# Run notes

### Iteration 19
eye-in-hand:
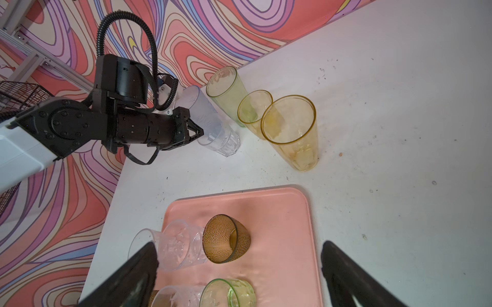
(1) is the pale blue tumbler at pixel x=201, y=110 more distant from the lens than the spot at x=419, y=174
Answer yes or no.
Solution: yes
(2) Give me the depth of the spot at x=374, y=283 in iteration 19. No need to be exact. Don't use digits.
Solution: six centimetres

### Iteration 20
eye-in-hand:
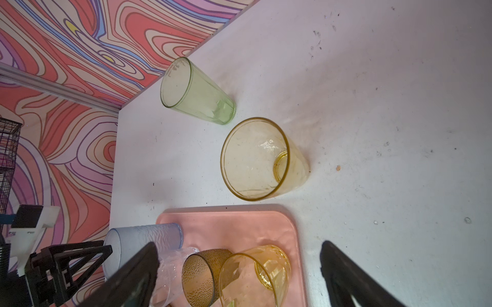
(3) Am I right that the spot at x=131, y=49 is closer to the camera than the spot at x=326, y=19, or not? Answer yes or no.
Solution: no
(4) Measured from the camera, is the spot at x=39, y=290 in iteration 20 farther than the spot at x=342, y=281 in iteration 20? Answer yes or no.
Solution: yes
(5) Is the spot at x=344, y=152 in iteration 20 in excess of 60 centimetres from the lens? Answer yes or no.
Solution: no
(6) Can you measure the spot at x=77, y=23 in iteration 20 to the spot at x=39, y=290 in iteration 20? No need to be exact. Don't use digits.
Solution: fifty-seven centimetres
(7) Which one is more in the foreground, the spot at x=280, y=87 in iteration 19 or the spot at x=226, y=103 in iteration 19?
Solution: the spot at x=226, y=103 in iteration 19
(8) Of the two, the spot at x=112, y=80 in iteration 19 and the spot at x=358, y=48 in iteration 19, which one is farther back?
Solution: the spot at x=358, y=48 in iteration 19
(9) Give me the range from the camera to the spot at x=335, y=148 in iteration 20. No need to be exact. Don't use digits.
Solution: twenty-six centimetres
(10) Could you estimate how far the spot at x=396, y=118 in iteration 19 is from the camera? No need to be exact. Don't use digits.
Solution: thirty-one centimetres
